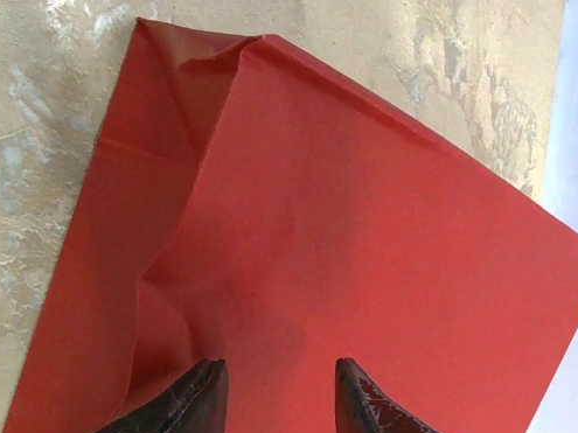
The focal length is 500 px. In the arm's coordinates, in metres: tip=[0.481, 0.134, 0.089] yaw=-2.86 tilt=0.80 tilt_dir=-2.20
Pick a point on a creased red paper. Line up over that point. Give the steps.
Creased red paper: pixel (296, 238)
Going straight down, the gripper lands at: (242, 340)
Gap right in the image ≈ 0.021 m
Gap up in the image ≈ 0.030 m
Image right, in the arm's axes = (cos(yaw), sin(yaw)) = (cos(-2.86), sin(-2.86)) = (-0.961, -0.278)
Image up, in the arm's axes = (-sin(yaw), cos(yaw)) = (0.278, -0.961)
Move = gap right × image right + gap up × image up = 0.021 × (-0.961, -0.278) + 0.030 × (0.278, -0.961) = (-0.012, -0.035) m
New position = tip + move = (0.481, 0.134) + (-0.012, -0.035) = (0.469, 0.099) m
Distance to move = √((-0.012)² + (-0.035)²) = 0.037 m
Lined up before the move (within 0.02 m)? 0.037 ≥ 0.02, so no
